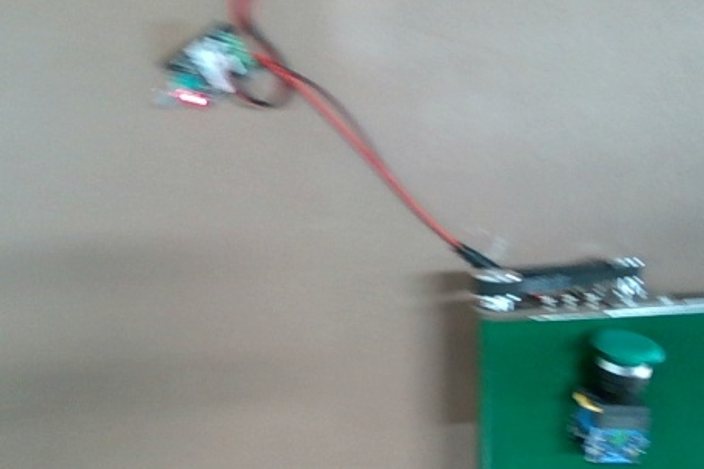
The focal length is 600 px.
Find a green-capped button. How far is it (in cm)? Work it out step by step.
Location: (621, 347)
Edges: (592, 341), (665, 356)
Size in the image = sqrt((665 - 592)**2 + (356 - 341)**2) = 75 px
Actual size ~ 4.6 cm
Depth = focal length * actual size / size in the image = 600 * 4.6 / 75 = 36.8 cm
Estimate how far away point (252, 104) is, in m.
0.395
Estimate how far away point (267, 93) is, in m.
0.395
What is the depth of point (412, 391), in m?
0.446
